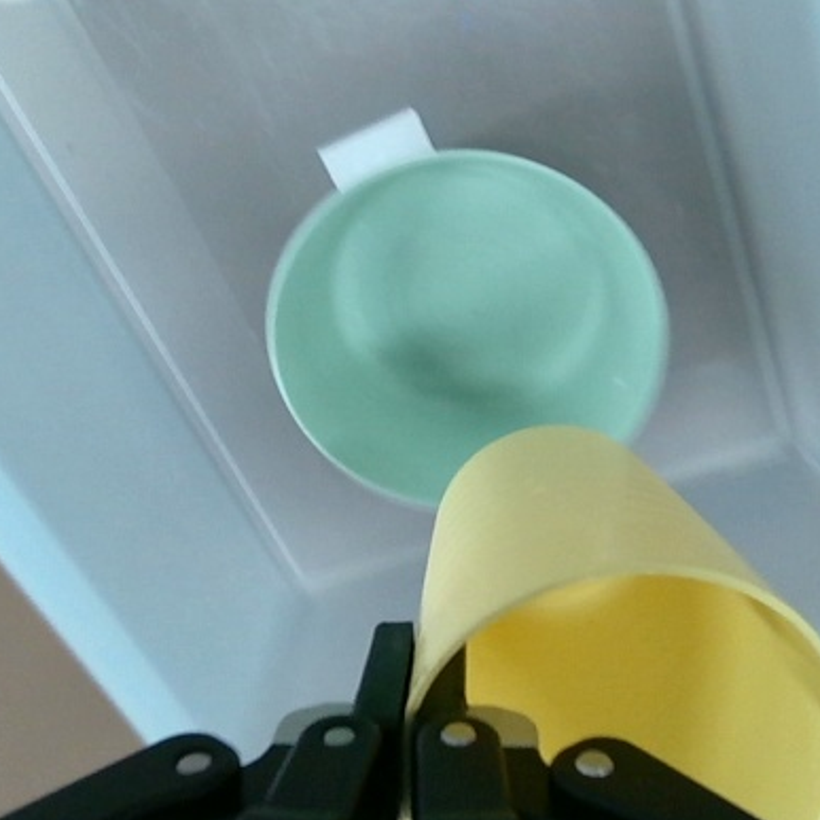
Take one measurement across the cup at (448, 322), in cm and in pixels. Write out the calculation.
Physical span ≈ 13.0 cm
Edges: (278, 380), (648, 256)
Apparent span = √((648 - 278)² + (380 - 256)²) = 390 px
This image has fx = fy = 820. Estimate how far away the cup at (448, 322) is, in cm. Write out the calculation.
Distance from the camera = focal length · physical span / apparent span = 820 · 13.0 / 390 = 27.3 cm
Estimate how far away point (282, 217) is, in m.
0.286
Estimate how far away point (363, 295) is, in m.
0.298
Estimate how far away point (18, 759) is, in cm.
42.6
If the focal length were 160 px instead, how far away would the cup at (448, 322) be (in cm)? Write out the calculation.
Distance from the camera = focal length · physical span / apparent span = 160 · 13.0 / 390 = 5.3 cm
